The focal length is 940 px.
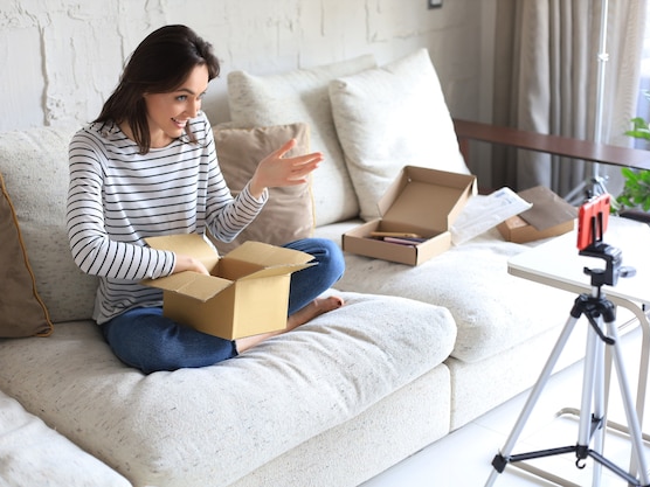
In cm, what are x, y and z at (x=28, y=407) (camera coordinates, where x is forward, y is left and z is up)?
(195, 62, -34)

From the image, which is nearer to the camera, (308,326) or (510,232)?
(308,326)

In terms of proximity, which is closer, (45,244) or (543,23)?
(45,244)

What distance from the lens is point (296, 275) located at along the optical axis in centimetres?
227

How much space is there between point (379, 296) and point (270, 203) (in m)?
0.44

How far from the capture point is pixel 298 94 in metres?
2.98

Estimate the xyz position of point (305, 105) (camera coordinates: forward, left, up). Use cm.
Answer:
(297, 6, 44)

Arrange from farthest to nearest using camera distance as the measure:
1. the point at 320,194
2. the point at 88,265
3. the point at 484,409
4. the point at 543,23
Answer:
the point at 543,23
the point at 320,194
the point at 484,409
the point at 88,265

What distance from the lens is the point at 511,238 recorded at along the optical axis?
2.83 meters

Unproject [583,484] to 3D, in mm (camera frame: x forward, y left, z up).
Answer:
(2205, -604, -562)

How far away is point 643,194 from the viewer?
11.0ft

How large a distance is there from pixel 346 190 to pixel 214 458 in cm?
139

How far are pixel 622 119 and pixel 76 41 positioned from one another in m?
2.05

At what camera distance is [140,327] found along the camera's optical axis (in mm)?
2037

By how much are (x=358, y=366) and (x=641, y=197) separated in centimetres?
173

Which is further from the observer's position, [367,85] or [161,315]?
[367,85]

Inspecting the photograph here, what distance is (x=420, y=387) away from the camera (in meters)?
2.24

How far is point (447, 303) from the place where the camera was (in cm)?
237

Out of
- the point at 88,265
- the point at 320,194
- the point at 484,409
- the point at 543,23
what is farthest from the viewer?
the point at 543,23

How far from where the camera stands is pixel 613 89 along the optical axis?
3.57 metres

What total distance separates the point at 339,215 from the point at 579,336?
83 centimetres

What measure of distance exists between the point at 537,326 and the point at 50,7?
1564mm

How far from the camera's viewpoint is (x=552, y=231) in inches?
111
